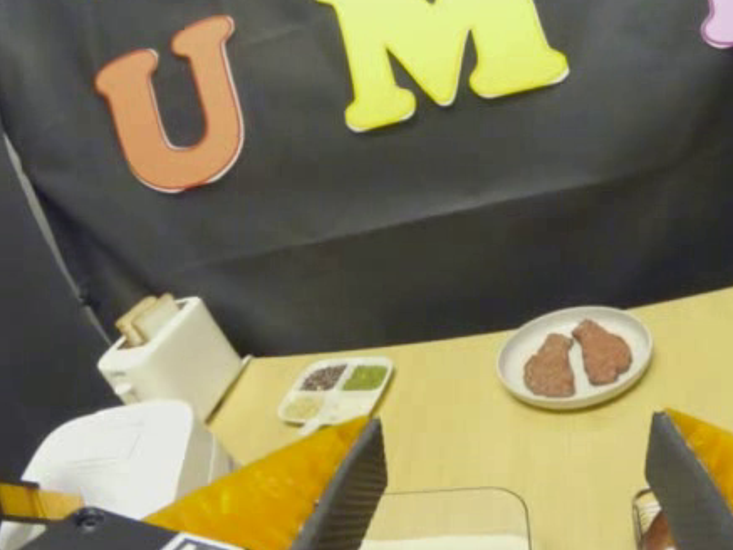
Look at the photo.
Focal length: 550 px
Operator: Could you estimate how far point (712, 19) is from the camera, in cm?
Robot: 59 centimetres
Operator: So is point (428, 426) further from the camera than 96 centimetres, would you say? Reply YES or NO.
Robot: NO
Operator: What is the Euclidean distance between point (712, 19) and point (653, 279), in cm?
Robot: 49 centimetres
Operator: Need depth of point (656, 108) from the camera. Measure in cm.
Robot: 68 centimetres
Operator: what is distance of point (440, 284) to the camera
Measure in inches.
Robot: 35 inches
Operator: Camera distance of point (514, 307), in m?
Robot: 0.86 metres
